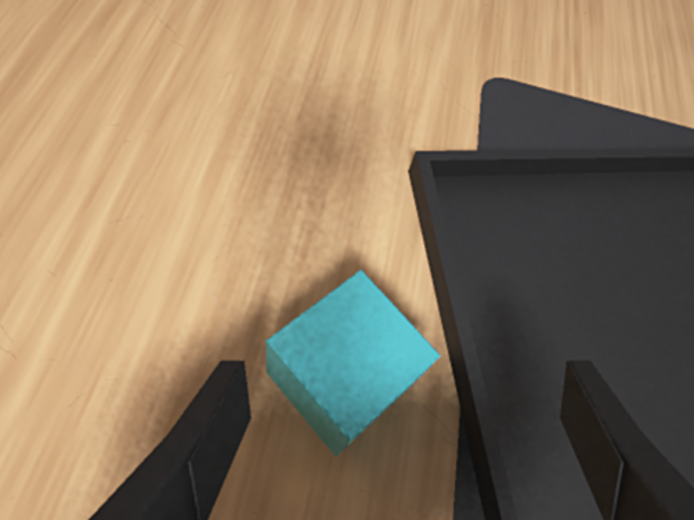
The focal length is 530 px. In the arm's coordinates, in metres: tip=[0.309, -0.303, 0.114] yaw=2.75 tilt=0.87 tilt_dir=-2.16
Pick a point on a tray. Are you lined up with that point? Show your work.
Tray: pixel (667, 324)
Going straight down, the gripper lands at: (367, 429)
Gap right in the picture ≈ 0.146 m
Gap up in the picture ≈ 0.054 m
Picture right, in the arm's axes = (cos(yaw), sin(yaw)) = (cos(2.75), sin(2.75)) = (-0.924, 0.382)
Picture up, in the arm's axes = (-sin(yaw), cos(yaw)) = (-0.382, -0.924)
Move = gap right × picture right + gap up × picture up = 0.146 × (-0.924, 0.382) + 0.054 × (-0.382, -0.924) = (-0.156, 0.006) m
Target = tip + move = (0.309, -0.303) + (-0.156, 0.006) = (0.153, -0.297) m
Length of the move = √((-0.156)² + 0.006²) = 0.156 m
Lined up (within 0.02 m)? 0.156 ≥ 0.02, so no
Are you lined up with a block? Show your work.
Block: pixel (347, 360)
Going straight down, the gripper lands at: (367, 429)
Gap right in the picture ≈ -0.014 m
Gap up in the picture ≈ 0.015 m
Picture right, in the arm's axes = (cos(yaw), sin(yaw)) = (cos(2.75), sin(2.75)) = (-0.924, 0.382)
Picture up, in the arm's axes = (-sin(yaw), cos(yaw)) = (-0.382, -0.924)
Move = gap right × picture right + gap up × picture up = -0.014 × (-0.924, 0.382) + 0.015 × (-0.382, -0.924) = (0.007, -0.019) m
Target = tip + move = (0.309, -0.303) + (0.007, -0.019) = (0.316, -0.322) m
Length of the move = √(0.007² + (-0.019)²) = 0.02025 m
Lined up (within 0.02 m)? 0.02025 ≥ 0.02, so no
